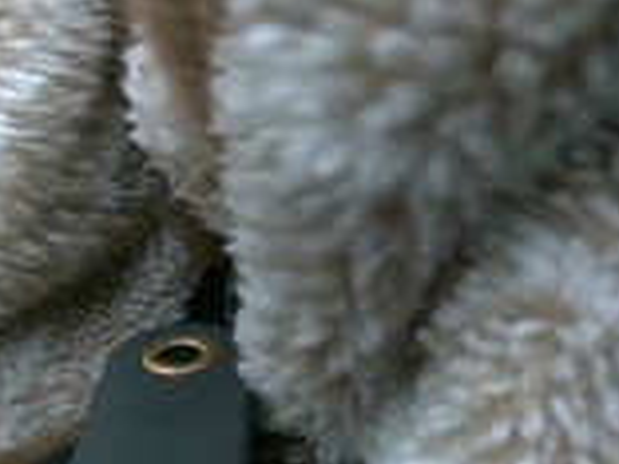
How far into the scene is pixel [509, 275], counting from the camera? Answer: Looks like 64 mm.
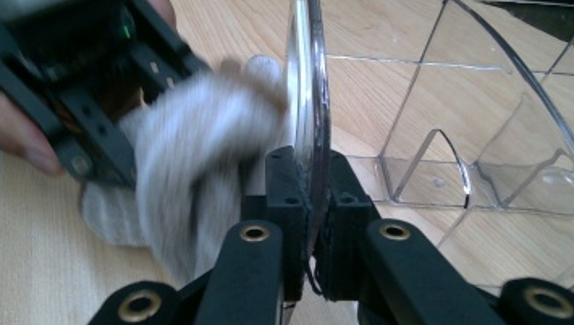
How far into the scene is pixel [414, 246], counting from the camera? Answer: Looks like 68 mm.
